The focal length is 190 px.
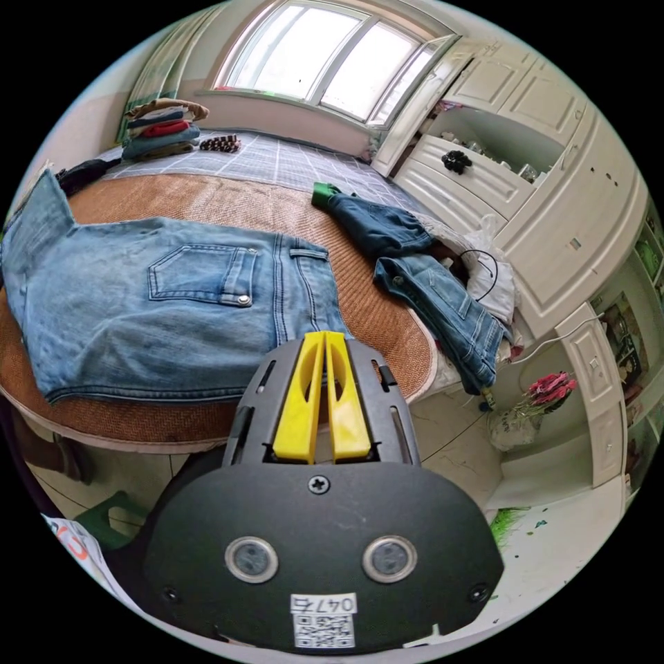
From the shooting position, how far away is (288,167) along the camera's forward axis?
0.969 m

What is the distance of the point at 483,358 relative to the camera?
0.532m

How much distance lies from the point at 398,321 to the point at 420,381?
176 mm

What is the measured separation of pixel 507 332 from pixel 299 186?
129.2 centimetres

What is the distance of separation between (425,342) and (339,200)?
592 mm

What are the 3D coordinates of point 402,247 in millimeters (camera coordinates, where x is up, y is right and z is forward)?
(327, 242, 625)

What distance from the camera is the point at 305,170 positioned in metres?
1.048

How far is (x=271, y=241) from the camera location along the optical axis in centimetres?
42.6

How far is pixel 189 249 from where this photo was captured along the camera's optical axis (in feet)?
1.034

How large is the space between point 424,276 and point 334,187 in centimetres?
59.2

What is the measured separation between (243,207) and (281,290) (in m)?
0.457

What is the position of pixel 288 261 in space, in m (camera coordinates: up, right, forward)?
(0.172, -0.102, 0.406)

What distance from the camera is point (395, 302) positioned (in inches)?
21.13

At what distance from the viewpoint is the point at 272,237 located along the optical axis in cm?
43.2

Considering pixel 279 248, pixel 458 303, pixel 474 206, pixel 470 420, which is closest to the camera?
pixel 279 248

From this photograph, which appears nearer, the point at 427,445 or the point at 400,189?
the point at 427,445

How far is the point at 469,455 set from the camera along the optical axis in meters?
1.219

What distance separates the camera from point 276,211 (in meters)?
0.582

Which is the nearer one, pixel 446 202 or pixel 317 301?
pixel 317 301

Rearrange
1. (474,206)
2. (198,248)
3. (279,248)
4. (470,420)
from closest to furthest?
(198,248), (279,248), (474,206), (470,420)

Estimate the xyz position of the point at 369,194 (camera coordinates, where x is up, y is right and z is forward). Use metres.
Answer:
(1.103, 0.262, 1.240)

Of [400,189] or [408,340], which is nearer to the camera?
[408,340]

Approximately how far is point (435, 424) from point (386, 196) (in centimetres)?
196.4
